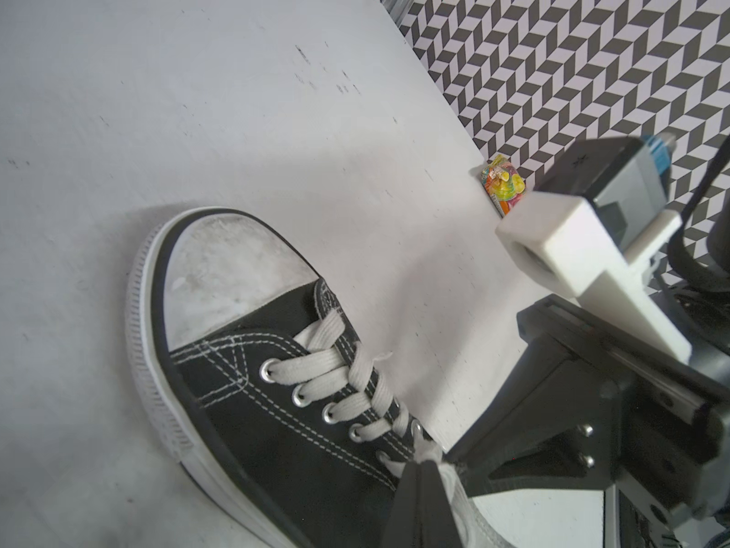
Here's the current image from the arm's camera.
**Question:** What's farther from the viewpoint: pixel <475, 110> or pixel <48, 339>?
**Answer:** Pixel <475, 110>

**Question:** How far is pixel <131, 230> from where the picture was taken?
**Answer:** About 6.4 inches

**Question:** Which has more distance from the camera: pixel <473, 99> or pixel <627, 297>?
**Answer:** Pixel <473, 99>

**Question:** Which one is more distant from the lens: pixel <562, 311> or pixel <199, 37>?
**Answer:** Pixel <199, 37>

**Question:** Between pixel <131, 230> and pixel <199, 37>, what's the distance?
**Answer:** About 7.0 inches

